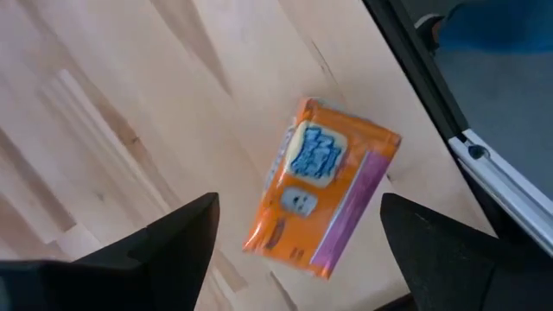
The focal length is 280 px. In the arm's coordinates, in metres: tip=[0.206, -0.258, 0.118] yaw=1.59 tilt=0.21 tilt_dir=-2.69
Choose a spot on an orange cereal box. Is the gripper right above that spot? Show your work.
Orange cereal box: pixel (339, 149)
Spot straight below the gripper: (304, 202)
Gap right in the image ≈ 0.013 m
Gap up in the image ≈ 0.022 m
Image right, in the arm's axes = (cos(yaw), sin(yaw)) = (cos(1.59), sin(1.59)) = (-0.019, 1.000)
Image up, in the arm's axes = (-sin(yaw), cos(yaw)) = (-1.000, -0.019)
Move = gap right · image right + gap up · image up = 0.013 · (-0.019, 1.000) + 0.022 · (-1.000, -0.019) = (-0.022, 0.013) m
New position = tip + move = (0.206, -0.258) + (-0.022, 0.013) = (0.184, -0.245) m
Length of the move = √((-0.022)² + 0.013²) = 0.026 m
Lined up (within 0.02 m)? 0.026 ≥ 0.02, so no
